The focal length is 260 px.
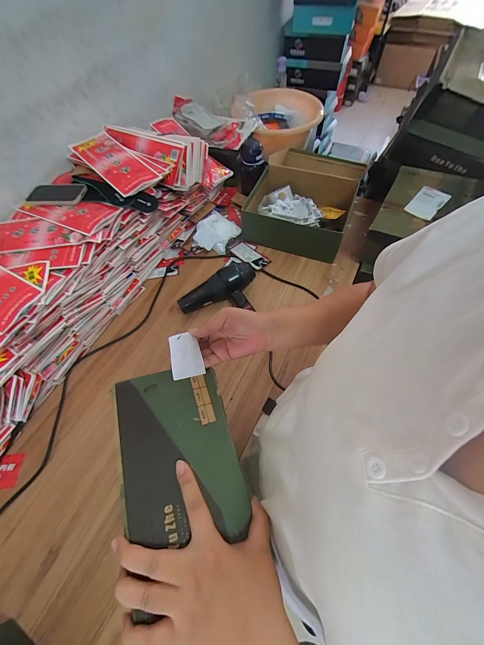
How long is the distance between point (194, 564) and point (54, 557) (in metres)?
0.501

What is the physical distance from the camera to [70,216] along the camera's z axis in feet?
2.125

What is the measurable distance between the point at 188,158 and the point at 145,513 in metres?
0.885

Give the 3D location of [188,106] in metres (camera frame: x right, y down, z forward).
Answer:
(-0.214, -0.871, 1.028)

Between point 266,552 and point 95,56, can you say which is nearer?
point 266,552

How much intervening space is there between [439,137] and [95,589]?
1.355 m

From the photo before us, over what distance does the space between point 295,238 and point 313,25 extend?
153.5 cm

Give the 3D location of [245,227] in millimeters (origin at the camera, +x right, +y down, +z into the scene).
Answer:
(12, -313, 841)

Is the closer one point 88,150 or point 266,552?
point 266,552

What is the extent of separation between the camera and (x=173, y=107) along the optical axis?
1.056 metres

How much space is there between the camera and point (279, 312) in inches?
14.80

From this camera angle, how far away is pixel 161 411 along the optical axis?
317 millimetres

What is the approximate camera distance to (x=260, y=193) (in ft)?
3.296

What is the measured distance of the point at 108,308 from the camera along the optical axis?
0.740 metres

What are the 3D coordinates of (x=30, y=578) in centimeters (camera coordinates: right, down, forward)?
(-41.0, 49.5, 49.4)

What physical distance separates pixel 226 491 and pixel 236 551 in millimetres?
60

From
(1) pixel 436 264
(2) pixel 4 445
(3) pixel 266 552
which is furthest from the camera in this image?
(2) pixel 4 445

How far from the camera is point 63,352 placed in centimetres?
65.9

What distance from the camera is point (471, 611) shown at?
0.112 meters

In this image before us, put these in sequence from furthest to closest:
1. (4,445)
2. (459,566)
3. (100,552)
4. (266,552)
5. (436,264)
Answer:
1. (4,445)
2. (100,552)
3. (266,552)
4. (436,264)
5. (459,566)

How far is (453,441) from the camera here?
13.3 centimetres

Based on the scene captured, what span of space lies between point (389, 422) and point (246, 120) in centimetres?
123.4

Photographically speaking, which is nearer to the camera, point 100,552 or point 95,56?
point 100,552
